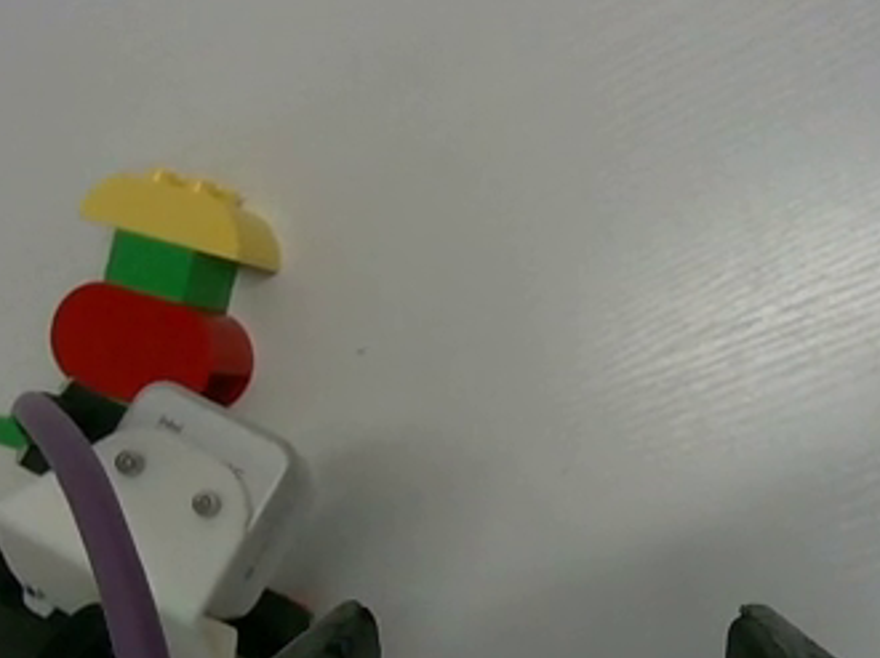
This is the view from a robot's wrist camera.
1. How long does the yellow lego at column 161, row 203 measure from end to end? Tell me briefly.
around 5.9cm
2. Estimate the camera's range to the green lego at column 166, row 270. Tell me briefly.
The depth is 34.5cm.
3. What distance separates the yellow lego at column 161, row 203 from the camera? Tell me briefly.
Around 34.4cm.
